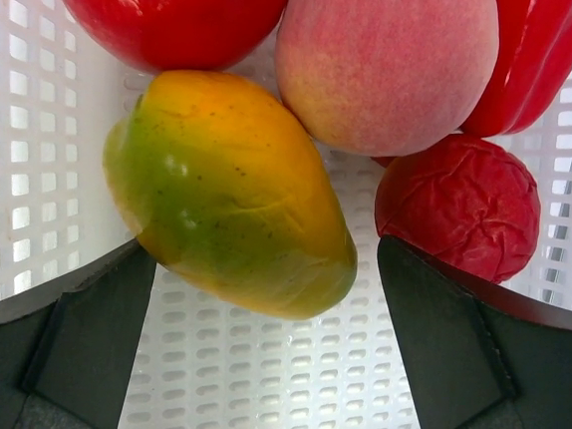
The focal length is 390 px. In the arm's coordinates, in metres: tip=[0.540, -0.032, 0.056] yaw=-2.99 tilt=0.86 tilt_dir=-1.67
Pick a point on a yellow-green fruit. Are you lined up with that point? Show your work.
Yellow-green fruit: pixel (231, 205)
Spot straight below the gripper: (265, 244)
Offset right in the picture ≈ -0.020 m
Offset up in the picture ≈ 0.019 m
Picture right, in the arm's axes = (cos(yaw), sin(yaw)) = (cos(-2.99), sin(-2.99)) = (-0.989, -0.151)
Picture up, in the arm's axes = (-sin(yaw), cos(yaw)) = (0.151, -0.989)
Move = offset right * picture right + offset up * picture up = -0.020 * (-0.989, -0.151) + 0.019 * (0.151, -0.989) = (0.023, -0.016) m
Target = tip + move = (0.540, -0.032) + (0.023, -0.016) = (0.563, -0.048) m
Distance to move = sqrt(0.023^2 + (-0.016)^2) = 0.028 m
Lined up (within 0.02 m)? 0.028 >= 0.02, so no
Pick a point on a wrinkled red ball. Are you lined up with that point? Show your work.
Wrinkled red ball: pixel (458, 205)
Spot straight below the gripper: (265, 244)
Offset right in the picture ≈ 0.067 m
Offset up in the picture ≈ 0.015 m
Picture right, in the arm's axes = (cos(yaw), sin(yaw)) = (cos(-2.99), sin(-2.99)) = (-0.989, -0.151)
Picture up, in the arm's axes = (-sin(yaw), cos(yaw)) = (0.151, -0.989)
Move = offset right * picture right + offset up * picture up = 0.067 * (-0.989, -0.151) + 0.015 * (0.151, -0.989) = (-0.064, -0.025) m
Target = tip + move = (0.540, -0.032) + (-0.064, -0.025) = (0.476, -0.057) m
Distance to move = sqrt((-0.064)^2 + (-0.025)^2) = 0.069 m
Lined up (within 0.02 m)? 0.069 >= 0.02, so no
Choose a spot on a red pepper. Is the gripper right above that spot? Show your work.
Red pepper: pixel (540, 29)
Spot straight below the gripper: (265, 244)
Offset right in the picture ≈ 0.094 m
Offset up in the picture ≈ 0.078 m
Picture right, in the arm's axes = (cos(yaw), sin(yaw)) = (cos(-2.99), sin(-2.99)) = (-0.989, -0.151)
Picture up, in the arm's axes = (-sin(yaw), cos(yaw)) = (0.151, -0.989)
Move = offset right * picture right + offset up * picture up = 0.094 * (-0.989, -0.151) + 0.078 * (0.151, -0.989) = (-0.081, -0.091) m
Target = tip + move = (0.540, -0.032) + (-0.081, -0.091) = (0.459, -0.123) m
Distance to move = sqrt((-0.081)^2 + (-0.091)^2) = 0.122 m
Lined up (within 0.02 m)? 0.122 >= 0.02, so no
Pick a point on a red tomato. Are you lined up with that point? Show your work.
Red tomato: pixel (171, 0)
Spot straight below the gripper: (265, 244)
Offset right in the picture ≈ -0.034 m
Offset up in the picture ≈ 0.074 m
Picture right, in the arm's axes = (cos(yaw), sin(yaw)) = (cos(-2.99), sin(-2.99)) = (-0.989, -0.151)
Picture up, in the arm's axes = (-sin(yaw), cos(yaw)) = (0.151, -0.989)
Move = offset right * picture right + offset up * picture up = -0.034 * (-0.989, -0.151) + 0.074 * (0.151, -0.989) = (0.045, -0.068) m
Target = tip + move = (0.540, -0.032) + (0.045, -0.068) = (0.585, -0.100) m
Distance to move = sqrt(0.045^2 + (-0.068)^2) = 0.082 m
Lined up (within 0.02 m)? 0.082 >= 0.02, so no
